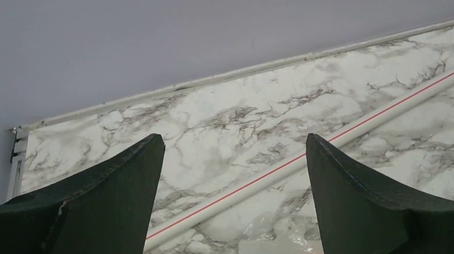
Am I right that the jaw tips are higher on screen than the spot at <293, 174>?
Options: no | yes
yes
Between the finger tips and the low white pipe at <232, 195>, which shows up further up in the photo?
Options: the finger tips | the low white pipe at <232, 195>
the finger tips
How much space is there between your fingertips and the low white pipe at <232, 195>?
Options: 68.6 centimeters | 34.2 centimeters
34.2 centimeters
